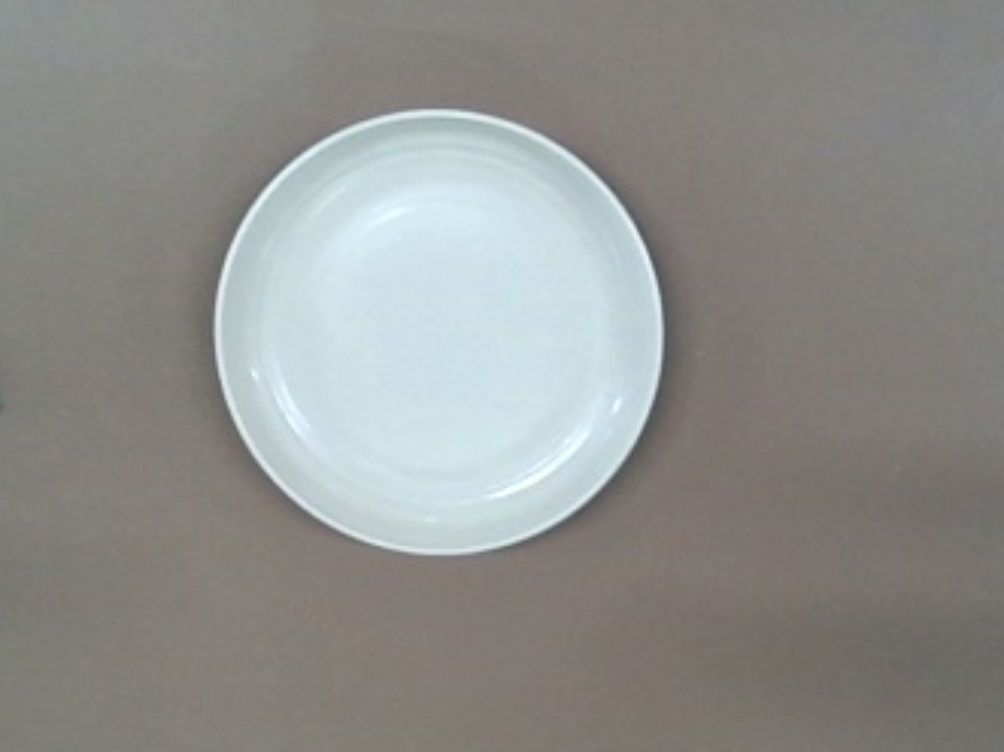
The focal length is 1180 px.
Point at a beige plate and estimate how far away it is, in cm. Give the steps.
Location: (438, 329)
Edges: (213, 332), (665, 332)
Apparent size = 665 - 213 = 452 px
Physical size: about 20.2 cm
Depth = focal length * physical size / apparent size = 1180 * 20.2 / 452 = 52.7 cm
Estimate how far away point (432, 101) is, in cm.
52.4
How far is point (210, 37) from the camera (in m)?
0.521
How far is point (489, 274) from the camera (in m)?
0.533
